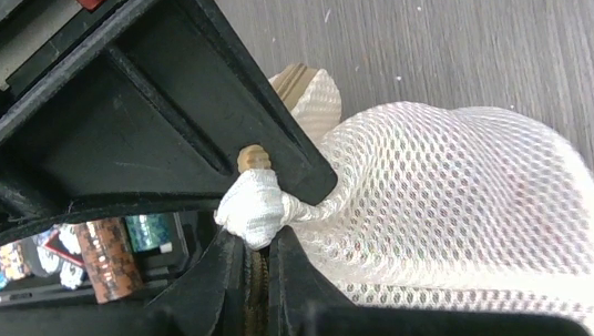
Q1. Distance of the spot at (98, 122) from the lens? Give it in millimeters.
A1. Approximately 114 millimeters.

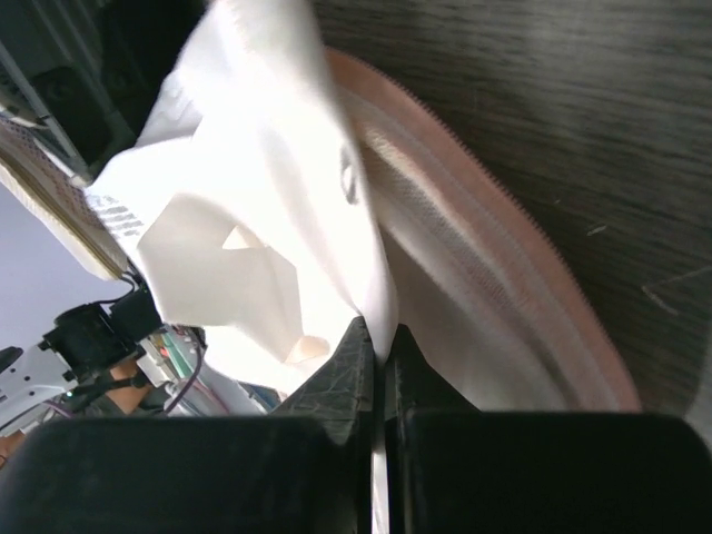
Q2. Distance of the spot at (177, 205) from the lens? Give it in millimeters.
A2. Approximately 163 millimeters.

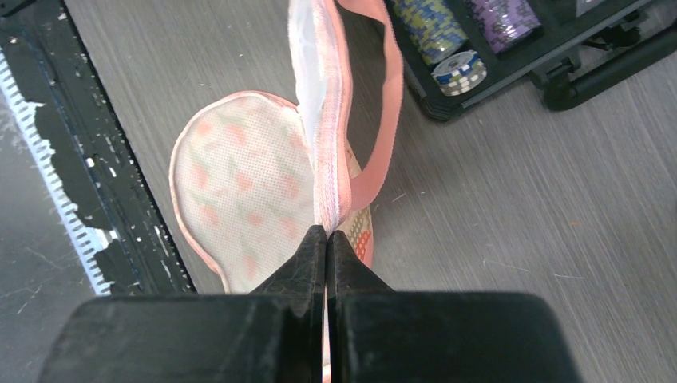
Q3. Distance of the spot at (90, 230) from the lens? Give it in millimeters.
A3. Approximately 432 millimeters.

